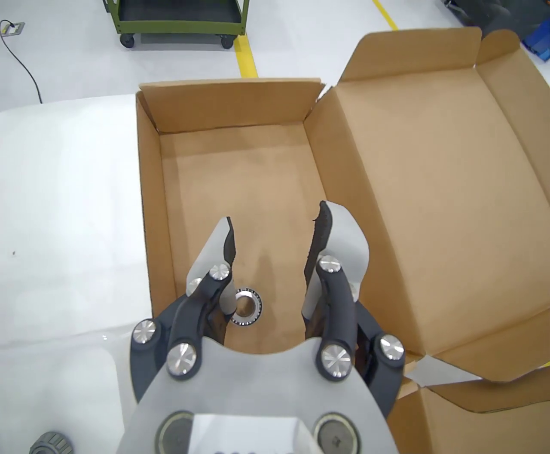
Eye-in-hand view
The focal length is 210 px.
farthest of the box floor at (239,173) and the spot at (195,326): the box floor at (239,173)
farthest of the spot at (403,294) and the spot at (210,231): the spot at (210,231)
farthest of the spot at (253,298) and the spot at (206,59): the spot at (206,59)
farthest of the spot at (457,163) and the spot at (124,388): the spot at (457,163)
